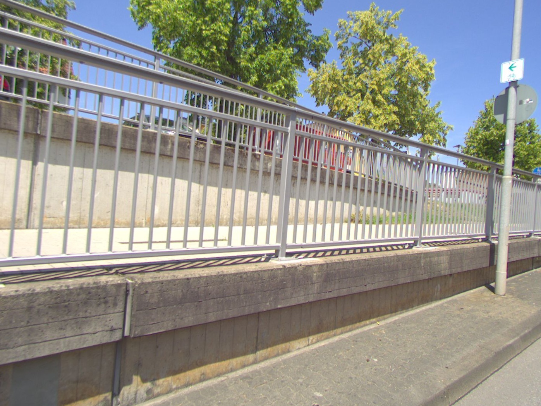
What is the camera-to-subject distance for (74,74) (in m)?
2.15

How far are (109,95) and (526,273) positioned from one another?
7886 mm

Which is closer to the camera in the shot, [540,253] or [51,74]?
[51,74]

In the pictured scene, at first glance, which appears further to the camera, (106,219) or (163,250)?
(106,219)

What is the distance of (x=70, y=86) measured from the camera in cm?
218

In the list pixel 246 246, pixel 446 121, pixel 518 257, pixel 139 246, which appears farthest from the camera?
pixel 446 121

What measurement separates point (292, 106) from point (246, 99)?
46 centimetres

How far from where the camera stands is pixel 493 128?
27147 millimetres

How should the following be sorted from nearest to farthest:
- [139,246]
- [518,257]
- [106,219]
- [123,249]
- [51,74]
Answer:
[51,74]
[123,249]
[139,246]
[106,219]
[518,257]

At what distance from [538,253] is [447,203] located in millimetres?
3747

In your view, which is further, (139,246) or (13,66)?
(139,246)

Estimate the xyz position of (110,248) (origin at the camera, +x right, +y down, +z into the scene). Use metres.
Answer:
(-1.55, 0.42, 3.68)

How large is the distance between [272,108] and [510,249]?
14.9 ft

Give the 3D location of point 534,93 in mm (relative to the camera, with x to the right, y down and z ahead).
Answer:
(3889, -1559, 5769)

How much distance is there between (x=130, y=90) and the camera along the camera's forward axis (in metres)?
2.44

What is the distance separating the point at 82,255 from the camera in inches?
125

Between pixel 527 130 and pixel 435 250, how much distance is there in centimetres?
2704

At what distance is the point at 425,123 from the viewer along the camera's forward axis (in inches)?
697

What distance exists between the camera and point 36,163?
203 inches

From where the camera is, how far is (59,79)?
7.01ft

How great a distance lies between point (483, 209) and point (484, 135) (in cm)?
2484

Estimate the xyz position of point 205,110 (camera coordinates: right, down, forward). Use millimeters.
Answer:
(-478, -643, 2788)

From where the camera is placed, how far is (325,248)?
4.28 metres
